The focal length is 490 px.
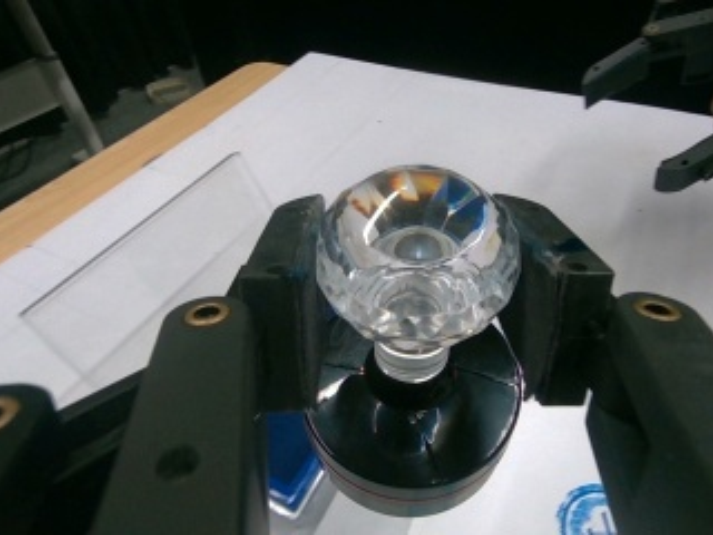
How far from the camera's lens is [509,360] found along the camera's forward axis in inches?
4.46

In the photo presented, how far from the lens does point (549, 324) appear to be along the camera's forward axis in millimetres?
80

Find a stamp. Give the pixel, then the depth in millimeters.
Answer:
(417, 268), 82 millimeters

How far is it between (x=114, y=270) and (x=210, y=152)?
0.257 meters

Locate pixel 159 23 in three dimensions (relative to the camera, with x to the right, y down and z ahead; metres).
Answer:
(-0.850, -1.057, 2.136)

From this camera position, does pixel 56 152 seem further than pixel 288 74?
Yes

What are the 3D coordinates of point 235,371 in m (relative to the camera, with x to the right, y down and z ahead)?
(-0.016, 0.014, 0.064)

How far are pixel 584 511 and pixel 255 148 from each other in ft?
1.290

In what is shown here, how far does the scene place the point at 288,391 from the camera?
0.085m

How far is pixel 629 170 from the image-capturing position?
396 millimetres

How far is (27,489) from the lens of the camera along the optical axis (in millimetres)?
55

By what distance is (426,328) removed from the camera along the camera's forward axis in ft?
0.270

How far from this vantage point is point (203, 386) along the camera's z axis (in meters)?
0.062

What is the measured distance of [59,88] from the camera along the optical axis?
1.564m

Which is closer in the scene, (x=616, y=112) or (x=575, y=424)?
(x=575, y=424)

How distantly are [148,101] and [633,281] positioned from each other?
7.370 feet

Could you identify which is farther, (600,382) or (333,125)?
(333,125)

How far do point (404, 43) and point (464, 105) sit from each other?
0.517 meters
